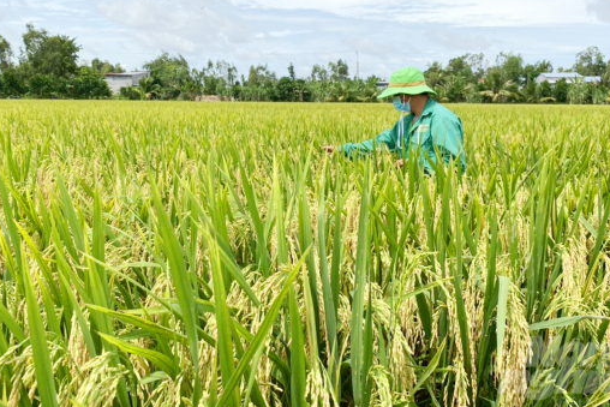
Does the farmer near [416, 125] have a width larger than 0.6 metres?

No.

